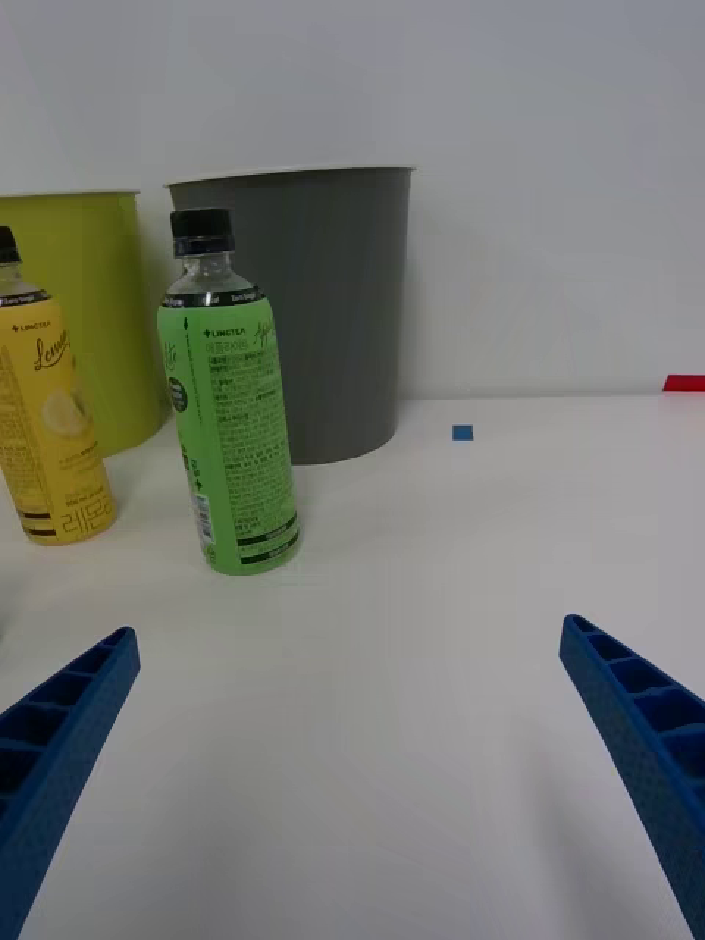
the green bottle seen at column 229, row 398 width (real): 6.2 cm
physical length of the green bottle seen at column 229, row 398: 20.6 cm
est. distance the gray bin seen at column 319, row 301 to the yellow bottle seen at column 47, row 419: 20.7 cm
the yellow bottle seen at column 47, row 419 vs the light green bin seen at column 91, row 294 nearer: The yellow bottle
